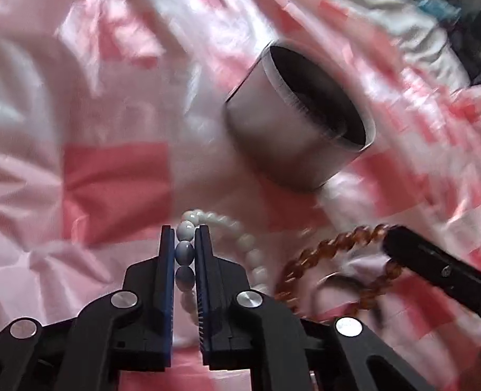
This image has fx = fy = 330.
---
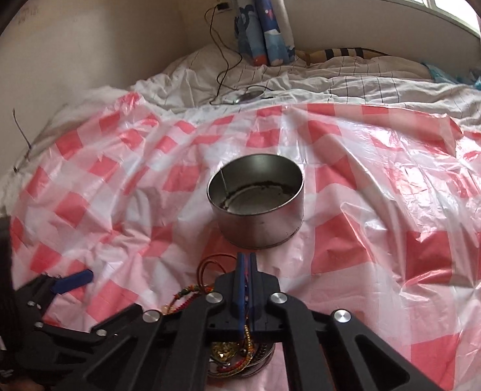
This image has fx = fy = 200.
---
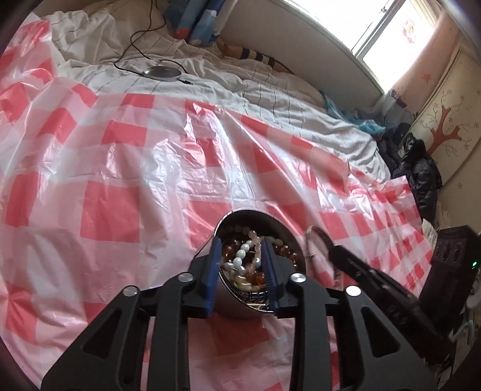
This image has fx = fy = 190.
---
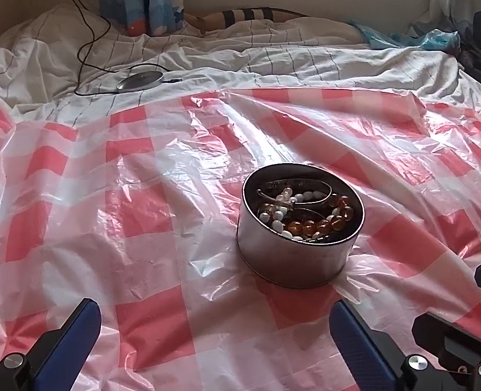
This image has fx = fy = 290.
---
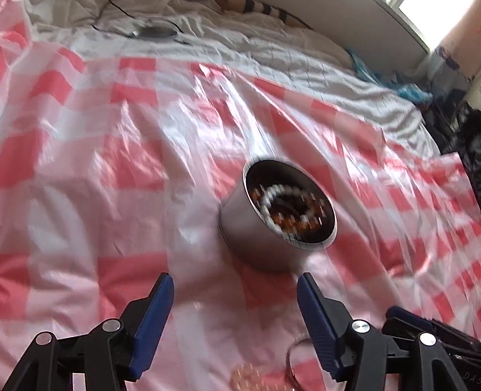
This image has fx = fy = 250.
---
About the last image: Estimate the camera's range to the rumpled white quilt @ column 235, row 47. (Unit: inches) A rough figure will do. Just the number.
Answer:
22
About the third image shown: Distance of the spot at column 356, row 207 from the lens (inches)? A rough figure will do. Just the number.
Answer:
15
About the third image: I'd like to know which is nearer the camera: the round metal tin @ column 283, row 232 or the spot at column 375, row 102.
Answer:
round metal tin @ column 283, row 232
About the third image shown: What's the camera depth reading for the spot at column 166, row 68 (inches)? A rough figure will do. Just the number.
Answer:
15
